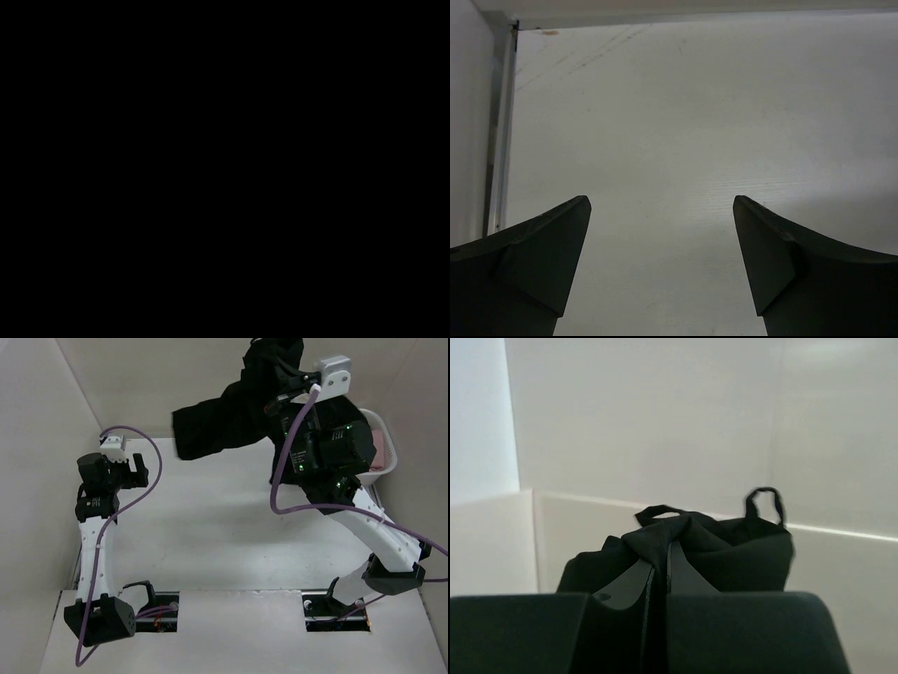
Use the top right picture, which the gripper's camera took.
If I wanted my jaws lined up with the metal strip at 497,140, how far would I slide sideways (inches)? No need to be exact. 11 inches to the left
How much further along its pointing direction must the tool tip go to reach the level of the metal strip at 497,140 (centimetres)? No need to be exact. Approx. 24 centimetres
